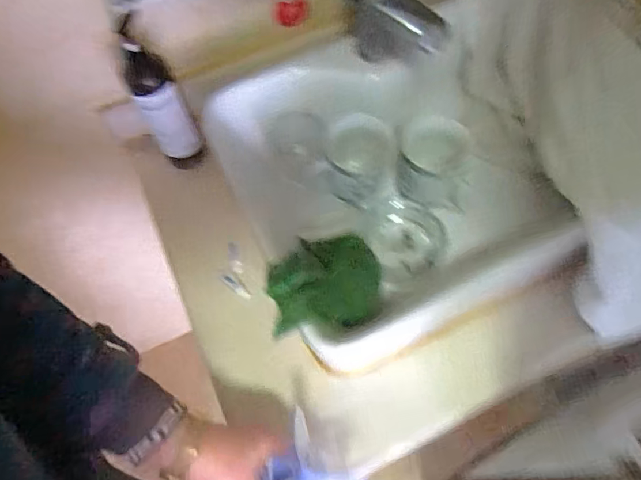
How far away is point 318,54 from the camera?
0.580m

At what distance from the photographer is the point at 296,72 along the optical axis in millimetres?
549

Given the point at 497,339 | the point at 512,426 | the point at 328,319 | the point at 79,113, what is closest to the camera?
the point at 328,319

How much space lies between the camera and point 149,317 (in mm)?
1053

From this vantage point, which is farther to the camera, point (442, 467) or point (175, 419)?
point (442, 467)

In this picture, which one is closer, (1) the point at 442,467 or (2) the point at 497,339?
(2) the point at 497,339

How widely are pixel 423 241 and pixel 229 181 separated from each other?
0.805 ft

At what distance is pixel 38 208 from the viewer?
718mm

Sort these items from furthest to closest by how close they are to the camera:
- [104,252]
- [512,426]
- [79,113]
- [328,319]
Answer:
1. [512,426]
2. [104,252]
3. [79,113]
4. [328,319]

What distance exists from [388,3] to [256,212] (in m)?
0.284

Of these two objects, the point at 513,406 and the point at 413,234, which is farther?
the point at 513,406

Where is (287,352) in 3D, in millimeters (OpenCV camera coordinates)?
(-37, 130, 533)

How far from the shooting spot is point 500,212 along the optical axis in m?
0.569

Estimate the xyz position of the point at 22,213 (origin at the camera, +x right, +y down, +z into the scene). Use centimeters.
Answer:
(-45.6, -4.1, 71.3)

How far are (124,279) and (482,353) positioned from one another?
718mm

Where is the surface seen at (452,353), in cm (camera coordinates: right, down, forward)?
(14.7, 12.6, 51.2)

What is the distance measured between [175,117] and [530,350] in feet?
1.619

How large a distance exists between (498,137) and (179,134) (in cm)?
40.7

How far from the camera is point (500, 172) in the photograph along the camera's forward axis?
22.82 inches

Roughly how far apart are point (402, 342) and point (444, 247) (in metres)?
0.118

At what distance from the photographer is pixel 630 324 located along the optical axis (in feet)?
1.656

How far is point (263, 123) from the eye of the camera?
0.556 metres

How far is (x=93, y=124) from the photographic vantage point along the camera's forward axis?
651 mm
